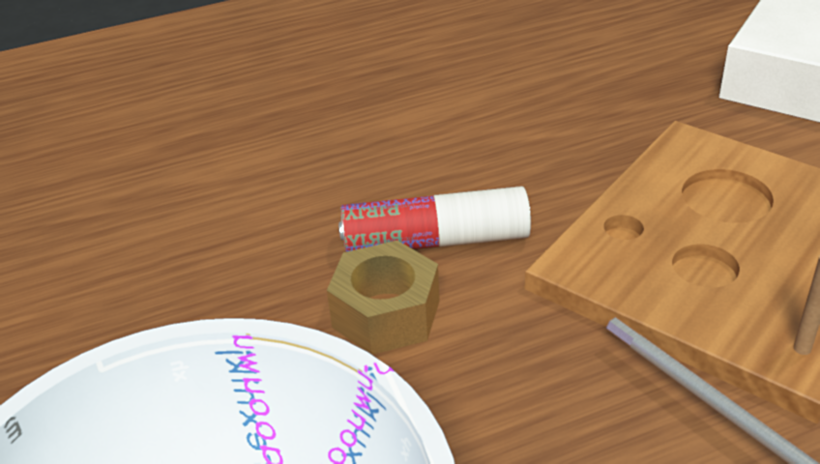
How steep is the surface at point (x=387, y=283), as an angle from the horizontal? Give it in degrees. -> 90 deg
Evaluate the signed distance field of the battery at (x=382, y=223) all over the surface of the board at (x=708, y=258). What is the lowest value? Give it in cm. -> 1.0 cm
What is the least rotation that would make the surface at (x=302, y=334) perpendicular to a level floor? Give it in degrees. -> 90 deg
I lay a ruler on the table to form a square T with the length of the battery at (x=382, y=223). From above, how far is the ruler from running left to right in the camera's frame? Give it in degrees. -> 86 deg
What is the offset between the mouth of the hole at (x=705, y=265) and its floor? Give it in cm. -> 0.5 cm
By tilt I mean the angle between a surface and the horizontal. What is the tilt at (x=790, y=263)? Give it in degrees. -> 0 deg
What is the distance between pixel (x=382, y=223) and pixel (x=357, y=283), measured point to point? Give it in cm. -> 2.6 cm
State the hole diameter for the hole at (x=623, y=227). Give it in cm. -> 1.4 cm
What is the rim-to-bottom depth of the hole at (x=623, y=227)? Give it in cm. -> 0.6 cm
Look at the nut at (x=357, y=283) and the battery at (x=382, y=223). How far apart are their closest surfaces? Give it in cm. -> 0.8 cm
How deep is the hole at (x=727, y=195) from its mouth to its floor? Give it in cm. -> 0.4 cm
